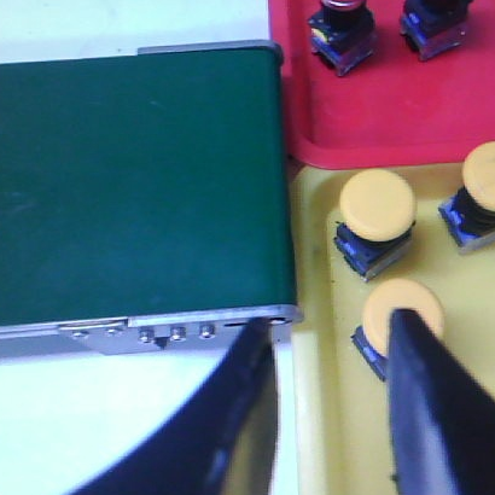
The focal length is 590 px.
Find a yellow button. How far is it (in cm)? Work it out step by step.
Pixel: (377, 202)
Edges: (339, 205), (414, 205)
Size in pixels = 414 - 339 = 75 px
Actual size ~ 3.7 cm
Distance from the camera = focal length * actual size / size in pixels = 590 * 3.7 / 75 = 29.1 cm
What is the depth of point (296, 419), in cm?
30.8
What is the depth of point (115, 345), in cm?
31.5
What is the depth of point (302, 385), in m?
0.31
